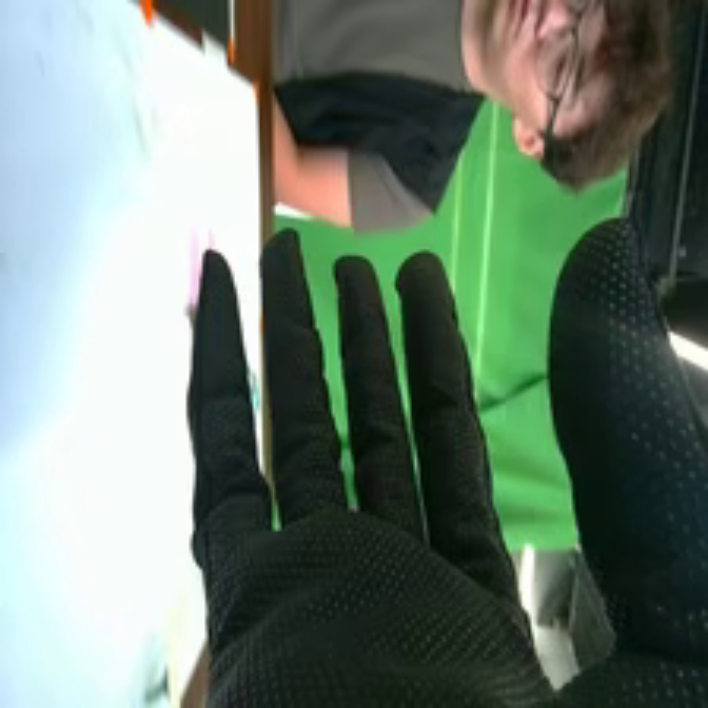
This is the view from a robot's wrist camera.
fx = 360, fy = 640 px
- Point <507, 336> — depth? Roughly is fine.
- Approx. 5ft
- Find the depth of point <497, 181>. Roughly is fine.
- Approx. 4ft
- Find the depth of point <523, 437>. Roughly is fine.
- Approx. 5ft
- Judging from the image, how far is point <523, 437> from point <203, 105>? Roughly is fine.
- Approx. 5ft
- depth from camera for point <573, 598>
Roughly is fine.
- Approx. 10ft
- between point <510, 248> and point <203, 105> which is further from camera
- Point <510, 248>
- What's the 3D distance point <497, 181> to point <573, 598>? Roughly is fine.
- Approx. 8ft
